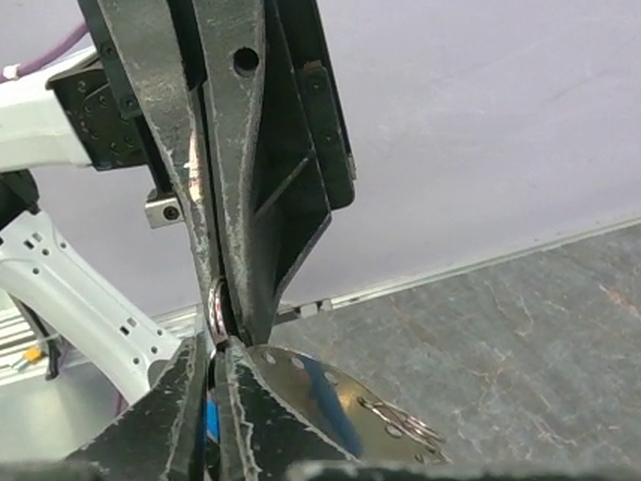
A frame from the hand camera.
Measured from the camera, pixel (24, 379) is 830 mm away.
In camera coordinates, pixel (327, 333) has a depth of 770 mm.
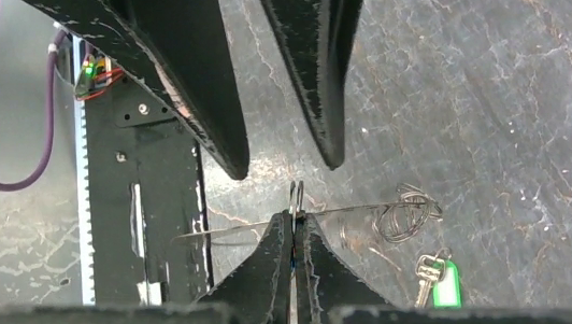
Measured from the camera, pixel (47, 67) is 504 mm away.
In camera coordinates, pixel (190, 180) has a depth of 454 mm.
